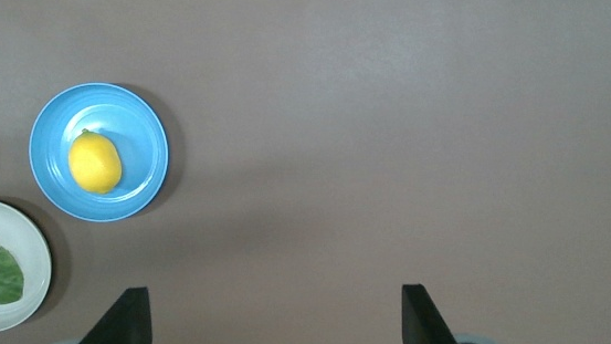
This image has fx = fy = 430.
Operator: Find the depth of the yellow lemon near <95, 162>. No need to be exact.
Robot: 22 inches.
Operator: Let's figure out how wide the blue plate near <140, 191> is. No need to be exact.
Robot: 8 inches.
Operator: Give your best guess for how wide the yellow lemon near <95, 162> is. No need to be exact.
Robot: 3 inches.
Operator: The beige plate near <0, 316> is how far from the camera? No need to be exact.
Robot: 25 inches.
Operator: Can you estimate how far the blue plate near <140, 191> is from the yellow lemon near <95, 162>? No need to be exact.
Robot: 3 inches.
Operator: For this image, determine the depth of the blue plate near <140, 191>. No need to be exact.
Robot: 24 inches.
